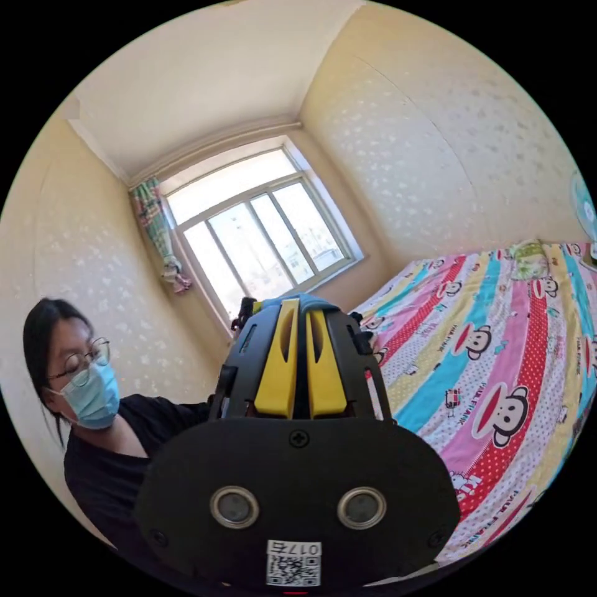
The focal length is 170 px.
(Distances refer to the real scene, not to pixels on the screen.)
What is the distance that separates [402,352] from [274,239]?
5.702 feet

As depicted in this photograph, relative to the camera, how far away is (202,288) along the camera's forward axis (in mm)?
1606

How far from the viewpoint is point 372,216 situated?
1.85 m

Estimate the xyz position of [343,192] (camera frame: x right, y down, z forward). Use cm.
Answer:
(57.7, -139.3, 187.2)

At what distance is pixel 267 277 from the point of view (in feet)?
6.39

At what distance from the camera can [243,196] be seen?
179.7 centimetres

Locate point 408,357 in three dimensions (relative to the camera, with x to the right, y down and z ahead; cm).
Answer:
(51.2, 24.7, 68.1)

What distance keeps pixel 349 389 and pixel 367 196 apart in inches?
88.54

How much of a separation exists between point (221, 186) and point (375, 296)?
2186mm

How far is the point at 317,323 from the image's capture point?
0.321 feet

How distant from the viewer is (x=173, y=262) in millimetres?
1356

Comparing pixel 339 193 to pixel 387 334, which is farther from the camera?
pixel 339 193

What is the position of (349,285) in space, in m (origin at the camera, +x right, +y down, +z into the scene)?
(0.603, -0.218, 1.940)

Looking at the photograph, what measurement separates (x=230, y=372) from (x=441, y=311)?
1096 millimetres

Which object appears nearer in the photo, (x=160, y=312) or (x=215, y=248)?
(x=160, y=312)

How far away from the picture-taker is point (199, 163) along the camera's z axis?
57.50 inches

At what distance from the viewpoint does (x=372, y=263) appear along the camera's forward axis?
6.544 ft

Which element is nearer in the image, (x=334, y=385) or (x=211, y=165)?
(x=334, y=385)

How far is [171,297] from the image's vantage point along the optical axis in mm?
1465

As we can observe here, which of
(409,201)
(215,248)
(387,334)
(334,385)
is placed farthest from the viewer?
(215,248)

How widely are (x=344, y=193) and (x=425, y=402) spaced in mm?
2241

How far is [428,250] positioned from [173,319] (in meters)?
2.53

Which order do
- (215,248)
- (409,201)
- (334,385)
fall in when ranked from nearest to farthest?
(334,385), (409,201), (215,248)
